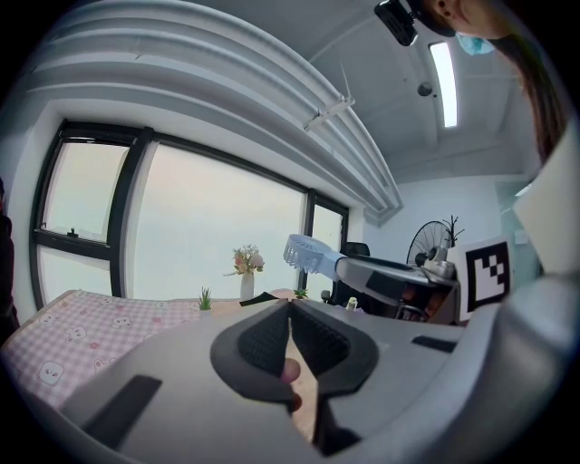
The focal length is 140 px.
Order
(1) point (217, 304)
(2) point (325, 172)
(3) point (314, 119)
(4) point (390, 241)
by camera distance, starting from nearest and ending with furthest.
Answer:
1. (1) point (217, 304)
2. (3) point (314, 119)
3. (2) point (325, 172)
4. (4) point (390, 241)

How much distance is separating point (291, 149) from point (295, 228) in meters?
0.833

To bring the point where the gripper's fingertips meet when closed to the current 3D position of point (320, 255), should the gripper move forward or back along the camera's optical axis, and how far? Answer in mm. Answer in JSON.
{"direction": "forward", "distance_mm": 64}

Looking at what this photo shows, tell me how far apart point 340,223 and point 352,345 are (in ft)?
7.271

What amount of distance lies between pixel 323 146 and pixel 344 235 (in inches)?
56.61

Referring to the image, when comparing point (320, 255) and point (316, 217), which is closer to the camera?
point (320, 255)

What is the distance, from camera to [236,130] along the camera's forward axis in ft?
2.534

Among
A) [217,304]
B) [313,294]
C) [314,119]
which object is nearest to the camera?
[217,304]

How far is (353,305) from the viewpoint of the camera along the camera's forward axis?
1.205m

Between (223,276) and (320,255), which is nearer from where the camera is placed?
(320,255)

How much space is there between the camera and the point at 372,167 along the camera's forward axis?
4.482 ft

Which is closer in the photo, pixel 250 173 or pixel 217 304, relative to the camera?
pixel 217 304

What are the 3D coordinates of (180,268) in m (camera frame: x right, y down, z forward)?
(-0.835, 0.280, 0.862)

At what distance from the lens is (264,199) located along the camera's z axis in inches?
51.51

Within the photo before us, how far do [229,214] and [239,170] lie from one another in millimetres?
415

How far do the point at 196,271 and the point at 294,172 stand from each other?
4.039 ft

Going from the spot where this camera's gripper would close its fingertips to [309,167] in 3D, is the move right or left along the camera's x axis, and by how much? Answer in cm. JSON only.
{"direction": "right", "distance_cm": 17.0}

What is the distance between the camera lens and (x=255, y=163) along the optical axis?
116.9 centimetres

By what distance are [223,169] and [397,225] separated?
298.8 centimetres

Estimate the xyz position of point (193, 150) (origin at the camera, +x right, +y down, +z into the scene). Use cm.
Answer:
(-77.4, -65.0, 86.4)

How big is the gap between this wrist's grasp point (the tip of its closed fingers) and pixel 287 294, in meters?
0.866

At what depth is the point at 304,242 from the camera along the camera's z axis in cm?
19.9

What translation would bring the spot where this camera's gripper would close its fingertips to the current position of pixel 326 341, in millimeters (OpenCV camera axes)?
(13, 10, -44)

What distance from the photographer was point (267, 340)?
0.074 meters

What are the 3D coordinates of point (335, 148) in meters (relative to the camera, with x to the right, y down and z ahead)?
(0.414, -0.770, 1.106)

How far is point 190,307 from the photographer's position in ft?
1.731

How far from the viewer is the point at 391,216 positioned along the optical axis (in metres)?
2.393
